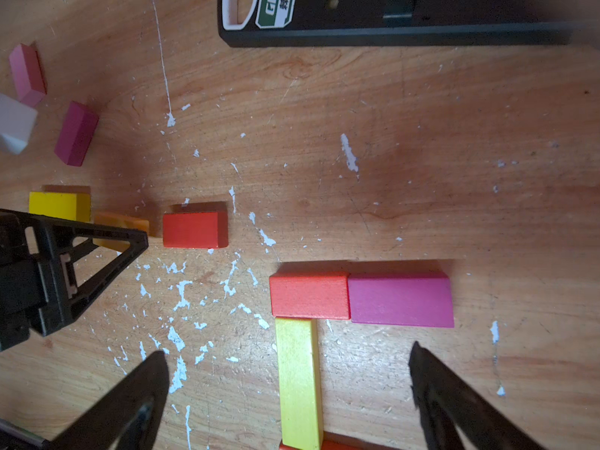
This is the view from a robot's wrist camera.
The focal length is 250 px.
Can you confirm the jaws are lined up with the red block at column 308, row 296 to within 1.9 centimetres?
no
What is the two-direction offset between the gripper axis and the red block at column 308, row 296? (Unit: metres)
right: 0.012 metres and down: 0.039 metres
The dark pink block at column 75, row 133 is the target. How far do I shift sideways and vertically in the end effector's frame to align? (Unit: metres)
left: 0.235 metres and up: 0.044 metres
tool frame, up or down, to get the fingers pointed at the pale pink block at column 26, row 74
up
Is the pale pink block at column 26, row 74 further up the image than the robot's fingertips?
yes
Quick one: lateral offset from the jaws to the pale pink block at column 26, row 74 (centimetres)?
left: 32.4 centimetres
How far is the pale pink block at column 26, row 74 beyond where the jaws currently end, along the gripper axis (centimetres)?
28.3 centimetres
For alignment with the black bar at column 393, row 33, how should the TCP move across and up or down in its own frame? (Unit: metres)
right: 0.065 metres and up: 0.116 metres
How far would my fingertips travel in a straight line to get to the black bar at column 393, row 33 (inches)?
7.4 inches
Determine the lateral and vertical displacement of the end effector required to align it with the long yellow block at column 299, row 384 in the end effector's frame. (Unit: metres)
right: 0.006 metres and down: 0.096 metres
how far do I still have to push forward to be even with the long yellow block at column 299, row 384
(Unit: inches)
2.1 inches
